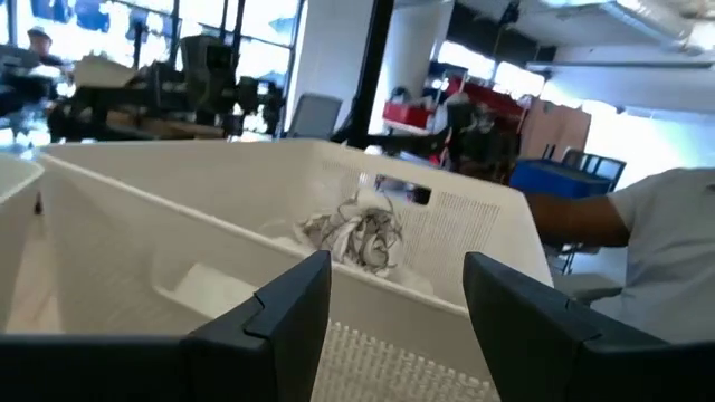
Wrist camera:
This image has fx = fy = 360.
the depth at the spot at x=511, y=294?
7.5 cm

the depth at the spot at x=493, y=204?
45.2 cm

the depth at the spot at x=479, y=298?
8.9 cm

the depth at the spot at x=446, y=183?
47.3 cm

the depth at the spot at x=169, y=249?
17.9 cm

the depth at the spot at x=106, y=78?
90.5 cm

